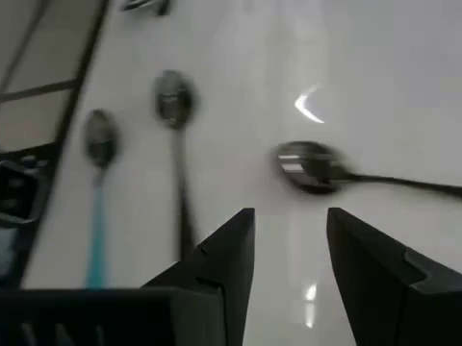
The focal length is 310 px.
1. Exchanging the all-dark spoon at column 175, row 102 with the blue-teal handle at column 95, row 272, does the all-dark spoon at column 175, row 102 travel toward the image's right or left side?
Left.
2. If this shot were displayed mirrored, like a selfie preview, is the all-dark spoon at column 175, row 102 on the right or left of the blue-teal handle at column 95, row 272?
Left.
